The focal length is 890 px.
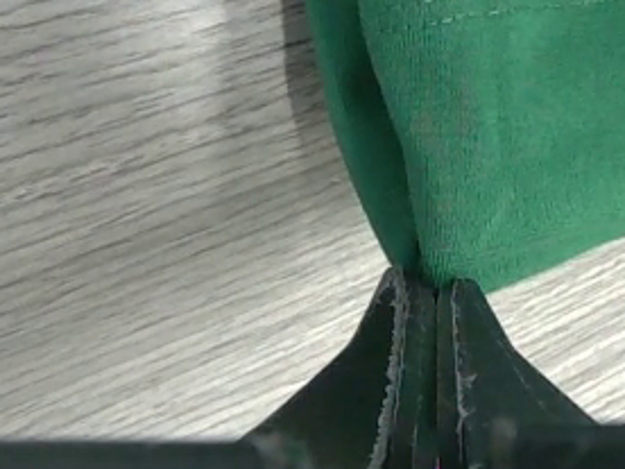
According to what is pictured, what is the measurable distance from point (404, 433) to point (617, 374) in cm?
16.5

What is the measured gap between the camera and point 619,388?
9.15 inches

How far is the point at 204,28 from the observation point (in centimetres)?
15.2

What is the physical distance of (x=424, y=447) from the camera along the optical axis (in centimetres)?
8.5

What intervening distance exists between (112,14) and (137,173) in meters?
0.027

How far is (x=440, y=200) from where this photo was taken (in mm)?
162

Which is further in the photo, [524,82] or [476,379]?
[524,82]

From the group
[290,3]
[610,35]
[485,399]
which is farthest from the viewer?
[610,35]

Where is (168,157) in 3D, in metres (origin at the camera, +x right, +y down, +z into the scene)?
(-0.024, -0.013, 0.158)

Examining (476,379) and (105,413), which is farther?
(105,413)

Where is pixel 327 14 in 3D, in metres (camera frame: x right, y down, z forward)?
(0.003, -0.039, 0.157)

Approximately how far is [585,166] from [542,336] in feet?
0.165

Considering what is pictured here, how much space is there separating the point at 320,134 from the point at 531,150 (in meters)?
0.042

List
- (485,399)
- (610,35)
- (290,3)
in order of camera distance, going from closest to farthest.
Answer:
(485,399) → (290,3) → (610,35)

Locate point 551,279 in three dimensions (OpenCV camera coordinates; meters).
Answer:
(0.057, 0.011, 0.208)

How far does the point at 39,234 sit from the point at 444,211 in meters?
0.069

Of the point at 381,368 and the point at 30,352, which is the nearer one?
the point at 381,368

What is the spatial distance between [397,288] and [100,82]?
59 millimetres

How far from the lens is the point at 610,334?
8.78 inches

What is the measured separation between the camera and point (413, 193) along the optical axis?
0.161m

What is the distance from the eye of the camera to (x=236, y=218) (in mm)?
167

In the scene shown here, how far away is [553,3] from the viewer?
169 mm

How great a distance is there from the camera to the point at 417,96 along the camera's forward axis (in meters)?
0.158
